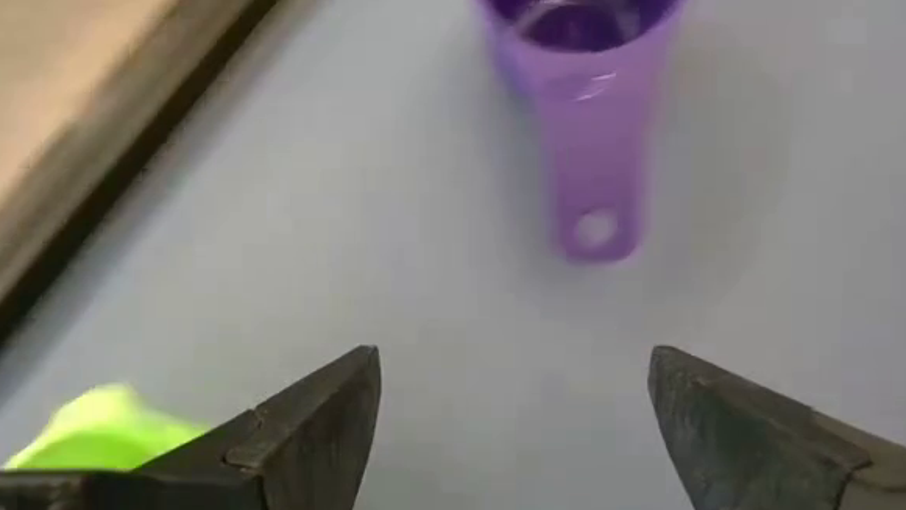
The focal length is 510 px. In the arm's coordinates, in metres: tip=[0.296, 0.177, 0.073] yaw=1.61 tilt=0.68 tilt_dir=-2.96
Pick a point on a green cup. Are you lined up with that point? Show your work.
Green cup: at (100, 426)
Spot straight below the gripper: (525, 400)
Error right in the image ≈ -0.127 m
Error up in the image ≈ -0.011 m
Image right, in the arm's axes = (cos(yaw), sin(yaw)) = (cos(1.61), sin(1.61)) = (-0.039, 0.999)
Image up, in the arm's axes = (-sin(yaw), cos(yaw)) = (-0.999, -0.039)
Move = error right × image right + error up × image up = -0.127 × (-0.039, 0.999) + (-0.011) × (-0.999, -0.039) = (0.016, -0.126) m
Target = tip + move = (0.296, 0.177) + (0.016, -0.126) = (0.312, 0.051) m
Distance to move = √(0.016² + (-0.126)²) = 0.127 m
Lined up (within 0.02 m)? 0.127 ≥ 0.02, so no
